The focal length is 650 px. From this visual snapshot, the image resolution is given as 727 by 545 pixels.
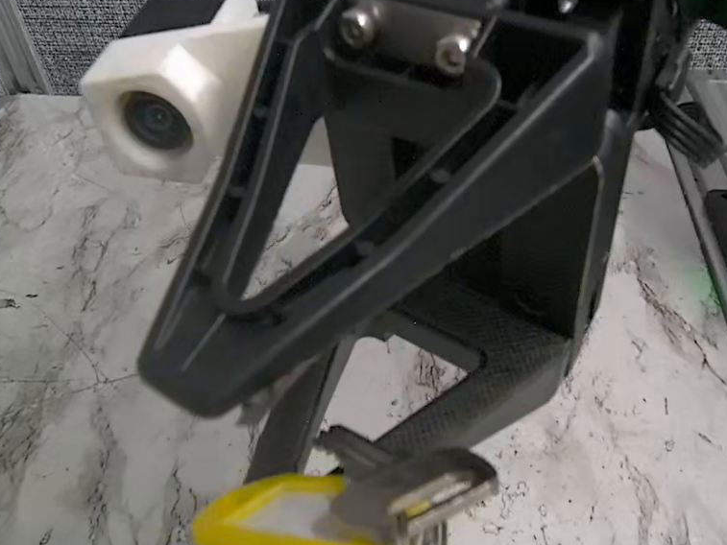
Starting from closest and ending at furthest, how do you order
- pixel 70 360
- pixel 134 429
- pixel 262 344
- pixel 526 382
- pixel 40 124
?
pixel 262 344 → pixel 526 382 → pixel 134 429 → pixel 70 360 → pixel 40 124

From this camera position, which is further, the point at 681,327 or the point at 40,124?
the point at 40,124

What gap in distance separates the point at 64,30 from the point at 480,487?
0.81 metres

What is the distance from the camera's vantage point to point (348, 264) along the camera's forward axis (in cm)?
10.0

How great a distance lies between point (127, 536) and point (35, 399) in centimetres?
12.6

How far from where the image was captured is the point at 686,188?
55.2 cm

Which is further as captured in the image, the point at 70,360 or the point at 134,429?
the point at 70,360

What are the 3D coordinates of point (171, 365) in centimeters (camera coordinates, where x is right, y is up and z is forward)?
(-2.7, -1.2, 9.6)

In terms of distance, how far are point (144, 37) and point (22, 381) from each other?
369mm

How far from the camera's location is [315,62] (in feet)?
0.40

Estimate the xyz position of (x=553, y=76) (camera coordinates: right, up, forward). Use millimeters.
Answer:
(32, 31, 103)

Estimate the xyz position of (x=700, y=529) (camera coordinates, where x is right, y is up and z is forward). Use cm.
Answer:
(18.9, -13.3, 35.9)

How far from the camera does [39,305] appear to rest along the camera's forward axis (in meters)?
0.52

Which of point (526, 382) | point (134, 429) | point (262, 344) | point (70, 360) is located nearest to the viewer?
point (262, 344)

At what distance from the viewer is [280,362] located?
9.6 centimetres

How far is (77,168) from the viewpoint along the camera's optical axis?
63.6 cm

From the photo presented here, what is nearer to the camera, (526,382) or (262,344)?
(262,344)

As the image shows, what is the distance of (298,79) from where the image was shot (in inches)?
4.63

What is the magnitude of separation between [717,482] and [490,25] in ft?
1.19

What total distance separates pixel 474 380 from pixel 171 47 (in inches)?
4.26

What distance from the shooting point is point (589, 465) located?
1.275 feet

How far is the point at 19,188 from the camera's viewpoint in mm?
624

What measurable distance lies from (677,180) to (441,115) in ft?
1.72
